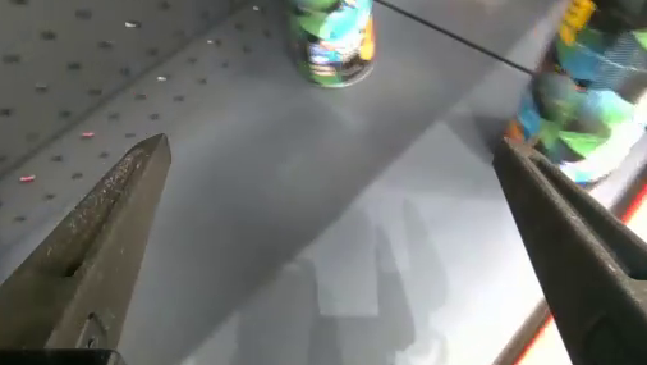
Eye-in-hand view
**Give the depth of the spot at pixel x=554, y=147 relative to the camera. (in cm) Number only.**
24.0

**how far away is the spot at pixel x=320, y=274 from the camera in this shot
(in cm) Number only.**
26.7

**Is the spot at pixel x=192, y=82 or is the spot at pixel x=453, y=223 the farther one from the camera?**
spot at pixel x=192, y=82

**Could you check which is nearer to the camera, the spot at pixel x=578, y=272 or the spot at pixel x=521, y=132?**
spot at pixel x=578, y=272

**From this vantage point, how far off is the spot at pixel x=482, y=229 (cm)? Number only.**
27.4

